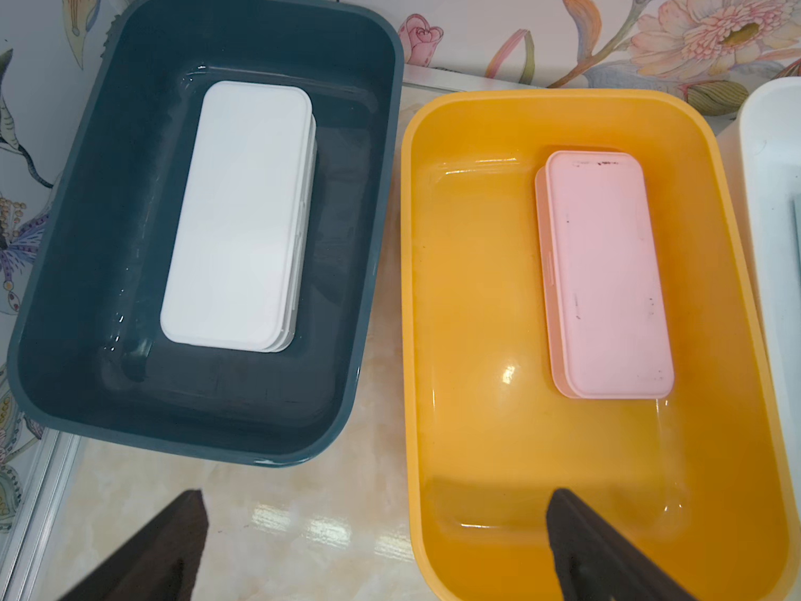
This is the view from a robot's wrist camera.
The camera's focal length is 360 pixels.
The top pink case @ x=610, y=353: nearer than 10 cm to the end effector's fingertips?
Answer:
No.
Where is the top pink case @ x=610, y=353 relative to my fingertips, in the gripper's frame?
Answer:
Right 18.4 cm; down 6.9 cm; forward 17.5 cm.
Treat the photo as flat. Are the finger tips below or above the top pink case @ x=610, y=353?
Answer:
Below.
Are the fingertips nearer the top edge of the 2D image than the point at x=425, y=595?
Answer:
Yes.
